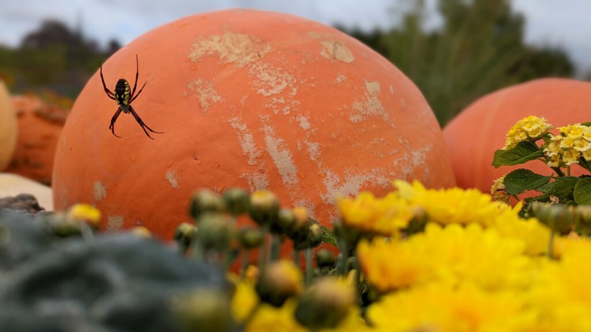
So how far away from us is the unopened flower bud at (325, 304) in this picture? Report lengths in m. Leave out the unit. 0.258
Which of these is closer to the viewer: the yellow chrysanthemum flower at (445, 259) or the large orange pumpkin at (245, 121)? yellow chrysanthemum flower
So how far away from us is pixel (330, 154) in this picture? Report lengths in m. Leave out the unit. 0.557
